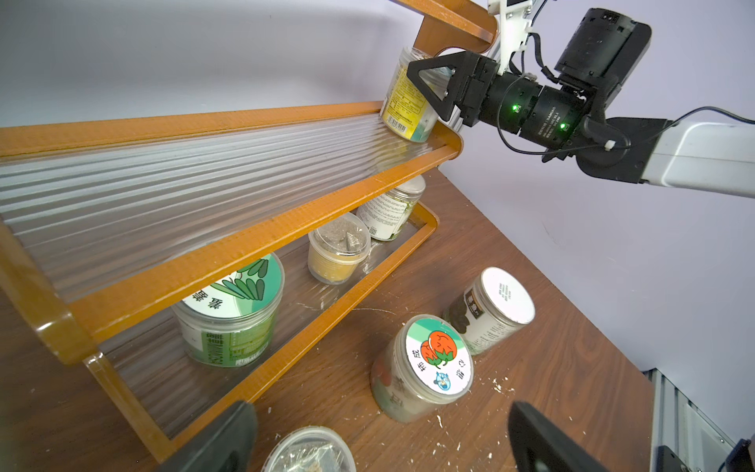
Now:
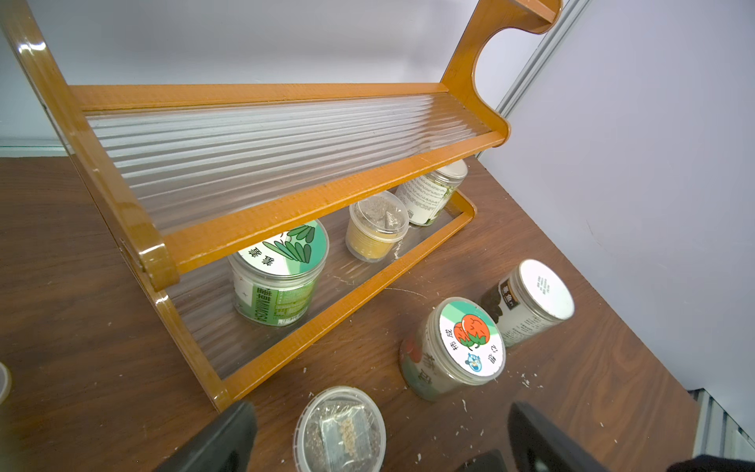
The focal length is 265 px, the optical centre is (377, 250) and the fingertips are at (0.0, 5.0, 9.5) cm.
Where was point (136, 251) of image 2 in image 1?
[33, 327]
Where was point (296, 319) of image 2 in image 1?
[257, 356]
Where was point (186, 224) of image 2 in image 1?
[105, 282]
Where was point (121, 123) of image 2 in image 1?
[24, 170]
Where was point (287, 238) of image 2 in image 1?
[238, 275]
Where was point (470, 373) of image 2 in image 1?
[439, 393]
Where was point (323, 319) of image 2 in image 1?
[287, 353]
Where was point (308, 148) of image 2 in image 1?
[254, 178]
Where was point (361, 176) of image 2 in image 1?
[312, 204]
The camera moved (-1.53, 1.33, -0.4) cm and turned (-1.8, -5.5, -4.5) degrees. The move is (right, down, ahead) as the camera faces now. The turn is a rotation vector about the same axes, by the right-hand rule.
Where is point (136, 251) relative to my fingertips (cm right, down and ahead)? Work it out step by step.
Match in image 1: (33, 327)
Lens distortion: small
Corrected for the turn = (33, 327) rotated by (1.8, 5.5, 4.5) degrees = (92, 287)
Disparity in x = 92 - 136 = -44 px
Pixels from centre = 92 - 377 = -285 px
Depth = (focal length * move right - pixels from centre * move ahead) / disparity = (265 * (-1.53) - (-285) * (-0.4)) / (-44) = (-405.45 - 114) / (-44) = -519.45 / (-44) = 11.8 cm
Right of the camera = (x - centre x) * depth / focal length = (136 - 377) * 11.8 / 265 = -10.7 cm
Down from the camera = (y - centre y) * depth / focal length = (251 - 250) * 11.8 / 265 = 0.0 cm
From the fingertips = (right, down, depth) - fingertips = (-10.7, 0.0, 11.8) - (0.0, 5.0, 9.5) = (-10.7, -5.0, 2.3) cm
Is that point where the fingertips would close? no
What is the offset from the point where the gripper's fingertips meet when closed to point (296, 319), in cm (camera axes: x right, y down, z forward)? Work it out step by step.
Match in image 1: (257, 356)
Lens distortion: small
Corrected for the turn = (257, 356) rotated by (1.8, 5.5, 4.5) degrees = (280, 334)
Disparity in x = 280 - 296 = -16 px
Pixels from centre = 280 - 377 = -97 px
Depth = (focal length * move right - pixels from centre * move ahead) / disparity = (265 * (-1.53) - (-97) * (-0.4)) / (-16) = (-405.45 - 38.8) / (-16) = -444.25 / (-16) = 27.8 cm
Right of the camera ~ -8.5 cm
Down from the camera ~ 6.7 cm
From the fingertips = (right, down, depth) - fingertips = (-8.5, 6.7, 27.8) - (0.0, 5.0, 9.5) = (-8.5, 1.7, 18.3) cm
Is that point where the fingertips would close? no
